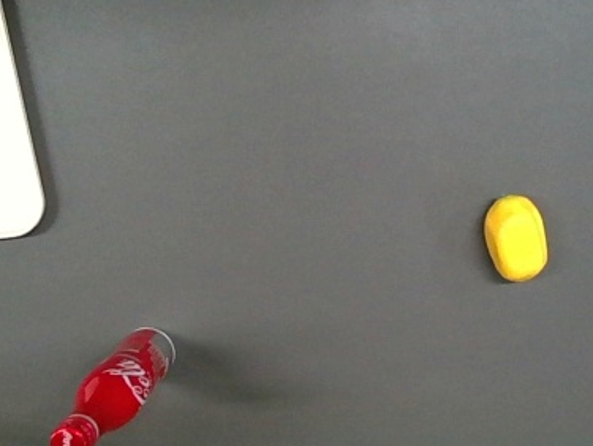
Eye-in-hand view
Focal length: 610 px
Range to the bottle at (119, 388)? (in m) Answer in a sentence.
That's 0.503 meters.
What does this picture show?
It shows a red Coke bottle, a yellow rounded object and part of a white object on a dark grey surface.
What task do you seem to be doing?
Perhaps picking up or sorting objects, though it's unclear.
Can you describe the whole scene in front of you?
I'm looking at a plain dark grey surface with a red Coke bottle towards the bottom left and a yellow, rounded object on the right. Part of a flat white object with a rounded corner shows at the top left edge. The middle of the surface is empty.
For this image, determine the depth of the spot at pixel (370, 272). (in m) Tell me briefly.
0.588 meters, roughly.
